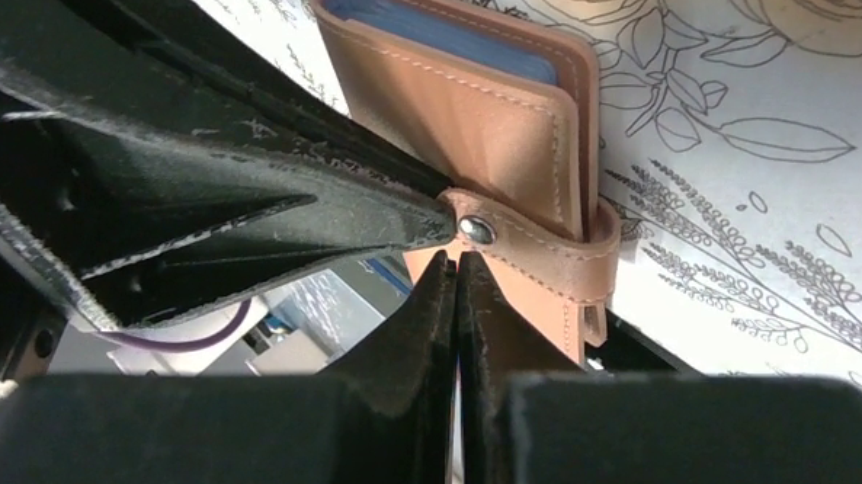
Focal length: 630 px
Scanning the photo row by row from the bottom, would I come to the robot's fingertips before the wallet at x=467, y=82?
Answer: Yes.
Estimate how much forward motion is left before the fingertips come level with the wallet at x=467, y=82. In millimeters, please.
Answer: 11 mm along the approach axis.
